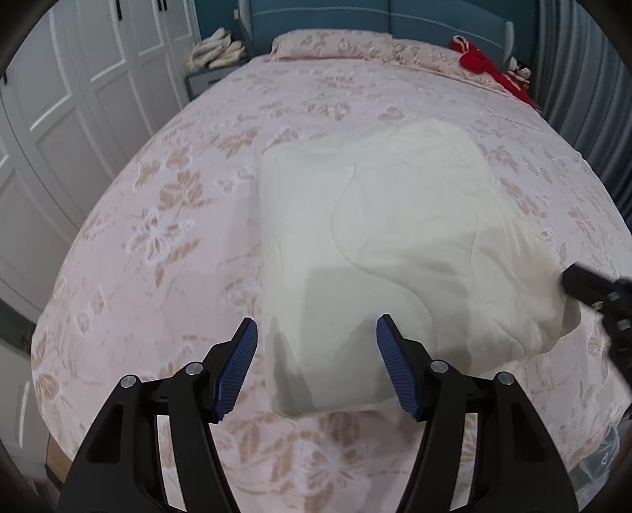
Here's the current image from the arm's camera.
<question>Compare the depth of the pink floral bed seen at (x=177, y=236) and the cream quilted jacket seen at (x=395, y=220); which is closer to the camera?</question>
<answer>The cream quilted jacket</answer>
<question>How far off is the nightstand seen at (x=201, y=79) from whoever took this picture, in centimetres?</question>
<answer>121.4 centimetres</answer>
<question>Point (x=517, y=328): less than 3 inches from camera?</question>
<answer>Nope</answer>
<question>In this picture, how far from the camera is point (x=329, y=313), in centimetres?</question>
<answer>13.8 centimetres</answer>
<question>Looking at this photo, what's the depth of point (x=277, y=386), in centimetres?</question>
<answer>13.1 centimetres</answer>
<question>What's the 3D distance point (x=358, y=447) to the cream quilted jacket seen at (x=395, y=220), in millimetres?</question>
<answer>189 millimetres</answer>
